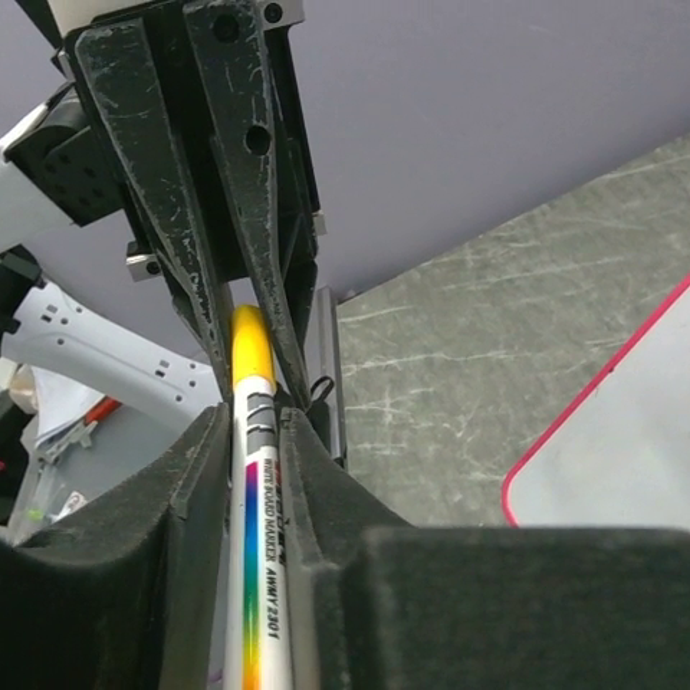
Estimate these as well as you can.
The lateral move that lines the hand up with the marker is 0.3 centimetres right.
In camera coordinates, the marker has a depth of 9.4 centimetres.
